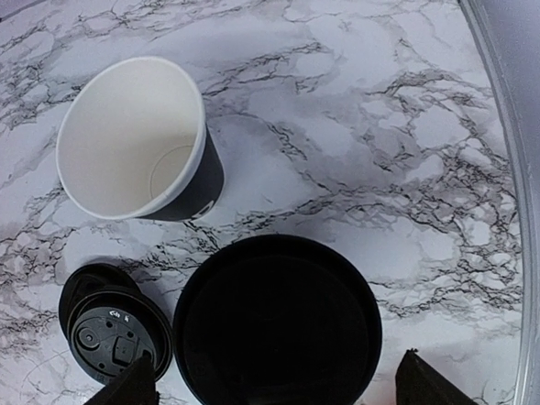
in this photo, which way does the cup have to slide to end up at the black lid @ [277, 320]: right or left?
[A] right
[B] left
A
If the gripper picked up the black lid, would it bring it closer to the camera or farther from the camera to place it at the cup?
[A] farther
[B] closer
A
If the robot picked up the cup and carried it over to the black lid, would it move up or down in the image?
[A] down
[B] up
A
